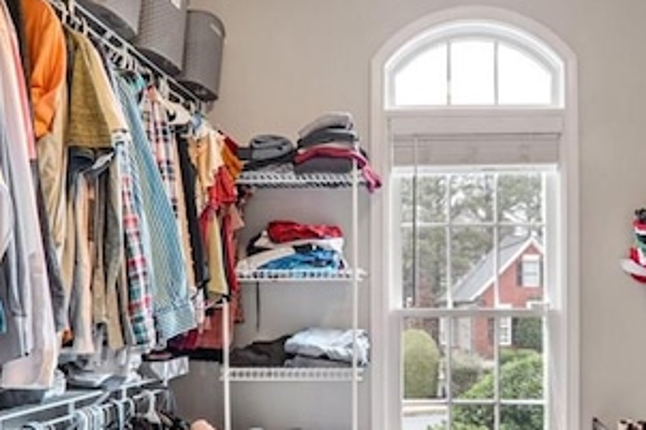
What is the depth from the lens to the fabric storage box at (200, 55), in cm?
252.5
